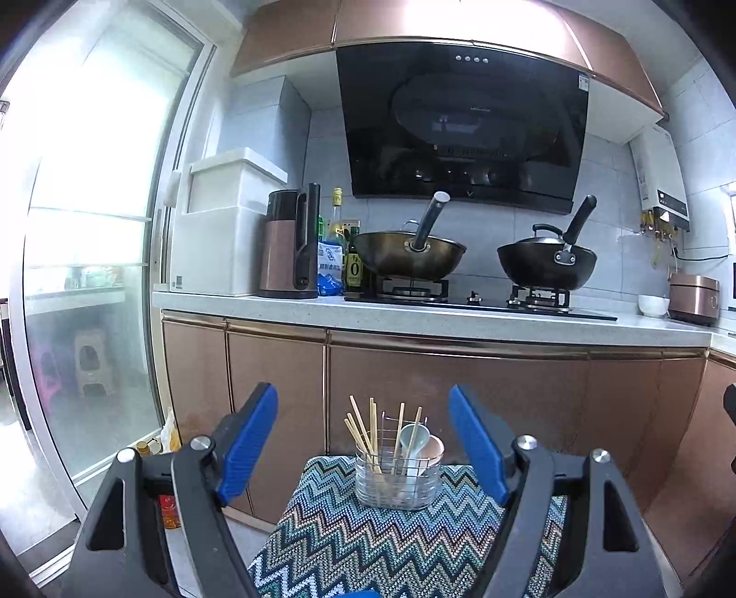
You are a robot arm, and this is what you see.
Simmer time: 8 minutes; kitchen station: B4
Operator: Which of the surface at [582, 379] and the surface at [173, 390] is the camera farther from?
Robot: The surface at [173, 390] is the more distant one.
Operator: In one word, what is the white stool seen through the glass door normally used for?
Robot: Sitting
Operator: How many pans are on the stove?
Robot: Two pans
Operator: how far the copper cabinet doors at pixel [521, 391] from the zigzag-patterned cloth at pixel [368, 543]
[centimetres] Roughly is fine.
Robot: Straight line: 41 centimeters.
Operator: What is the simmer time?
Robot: The simmer time is 8 minutes.
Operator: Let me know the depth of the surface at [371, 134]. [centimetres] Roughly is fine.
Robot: The surface at [371, 134] sits about 84 centimeters away.
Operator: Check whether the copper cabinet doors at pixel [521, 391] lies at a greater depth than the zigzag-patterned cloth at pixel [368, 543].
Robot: Yes
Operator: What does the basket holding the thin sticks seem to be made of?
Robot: It seems to be made of metal wire.
